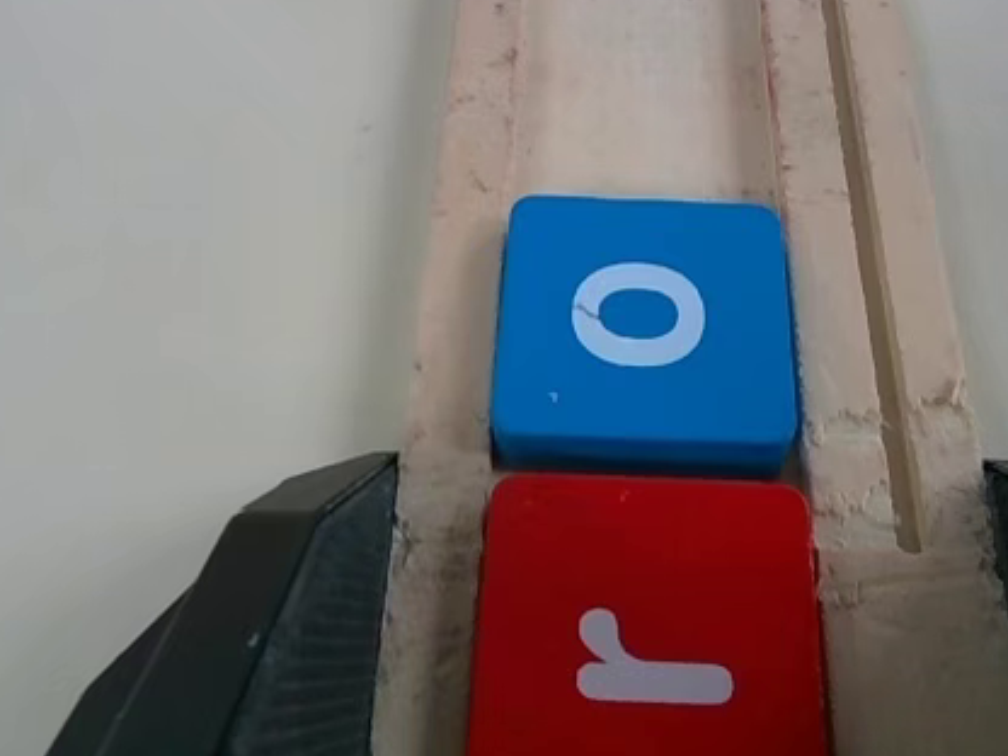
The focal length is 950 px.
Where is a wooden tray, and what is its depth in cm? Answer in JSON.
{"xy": [682, 27], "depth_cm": 13.8}
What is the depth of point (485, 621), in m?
0.087
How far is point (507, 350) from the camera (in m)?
0.105
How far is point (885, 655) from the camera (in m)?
0.093
